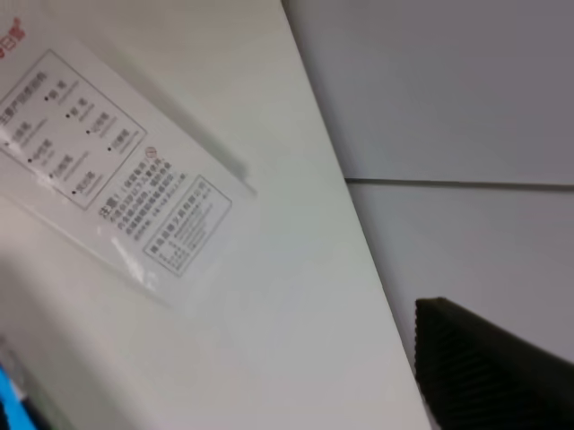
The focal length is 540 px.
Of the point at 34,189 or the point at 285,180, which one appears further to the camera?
the point at 285,180

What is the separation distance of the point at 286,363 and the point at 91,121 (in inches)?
7.08

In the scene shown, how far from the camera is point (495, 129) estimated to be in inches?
10.48

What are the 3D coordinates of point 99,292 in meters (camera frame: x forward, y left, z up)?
(0.265, 0.090, -0.036)

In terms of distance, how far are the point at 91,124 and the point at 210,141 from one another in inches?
2.54

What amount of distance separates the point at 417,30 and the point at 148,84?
0.449ft

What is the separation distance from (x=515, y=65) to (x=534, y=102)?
1.9cm

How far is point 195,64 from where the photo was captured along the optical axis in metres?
0.284

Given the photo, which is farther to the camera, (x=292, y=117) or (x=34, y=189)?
(x=292, y=117)

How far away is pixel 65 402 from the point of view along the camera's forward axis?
0.261m

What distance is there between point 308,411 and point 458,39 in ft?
0.765

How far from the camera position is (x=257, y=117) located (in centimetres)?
30.9

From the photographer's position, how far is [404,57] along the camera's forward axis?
28.8cm

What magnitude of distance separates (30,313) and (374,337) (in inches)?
8.62

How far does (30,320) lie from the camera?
0.819 feet

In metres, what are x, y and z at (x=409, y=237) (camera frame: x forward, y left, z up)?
(0.357, -0.083, -0.012)

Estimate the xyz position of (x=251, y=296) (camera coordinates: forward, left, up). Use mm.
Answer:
(313, 19, -45)

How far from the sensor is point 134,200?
26.2 cm

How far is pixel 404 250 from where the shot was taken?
36.7 cm

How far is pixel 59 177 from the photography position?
0.801 feet
